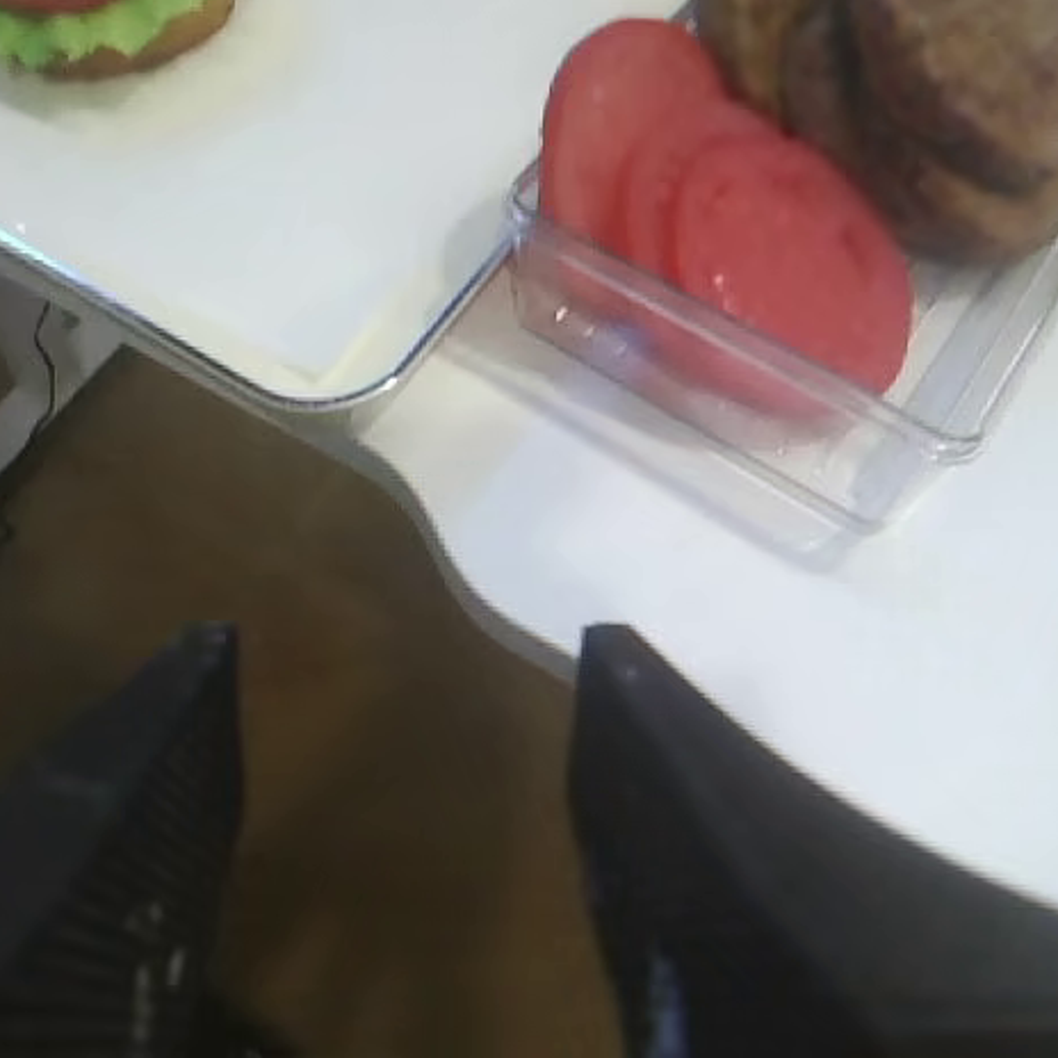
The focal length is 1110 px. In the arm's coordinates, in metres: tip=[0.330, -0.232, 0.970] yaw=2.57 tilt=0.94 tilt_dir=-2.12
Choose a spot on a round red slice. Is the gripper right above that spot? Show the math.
Round red slice: at (780, 242)
Where the gripper would land: (419, 950)
Error right in the image ≈ 0.097 m
Error up in the image ≈ 0.171 m
Image right, in the arm's axes = (cos(yaw), sin(yaw)) = (cos(2.57), sin(2.57)) = (-0.841, 0.541)
Image up, in the arm's axes = (-sin(yaw), cos(yaw)) = (-0.541, -0.841)
Move = error right · image right + error up · image up = 0.097 · (-0.841, 0.541) + 0.171 · (-0.541, -0.841) = (-0.174, -0.091) m
Target = tip + move = (0.330, -0.232) + (-0.174, -0.091) = (0.156, -0.323) m
Distance to move = √((-0.174)² + (-0.091)²) = 0.196 m
Lined up (within 0.02 m)? 0.196 ≥ 0.02, so no
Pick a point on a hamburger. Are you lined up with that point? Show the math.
Hamburger: at (85, 21)
Where the gripper would land: (419, 950)
Error right in the image ≈ -0.108 m
Error up in the image ≈ 0.274 m
Image right, in the arm's axes = (cos(yaw), sin(yaw)) = (cos(2.57), sin(2.57)) = (-0.841, 0.541)
Image up, in the arm's axes = (-sin(yaw), cos(yaw)) = (-0.541, -0.841)
Move = error right · image right + error up · image up = -0.108 · (-0.841, 0.541) + 0.274 · (-0.541, -0.841) = (-0.057, -0.289) m
Target = tip + move = (0.330, -0.232) + (-0.057, -0.289) = (0.273, -0.521) m
Distance to move = √((-0.057)² + (-0.289)²) = 0.295 m
Lined up (within 0.02 m)? 0.295 ≥ 0.02, so no
